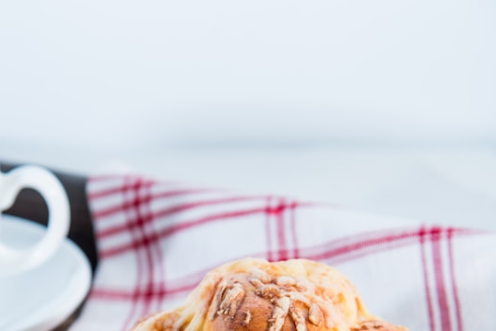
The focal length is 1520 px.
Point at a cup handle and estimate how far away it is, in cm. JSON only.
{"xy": [53, 218], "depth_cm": 55.3}
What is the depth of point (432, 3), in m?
0.712
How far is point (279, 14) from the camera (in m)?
0.723
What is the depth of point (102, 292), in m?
0.580
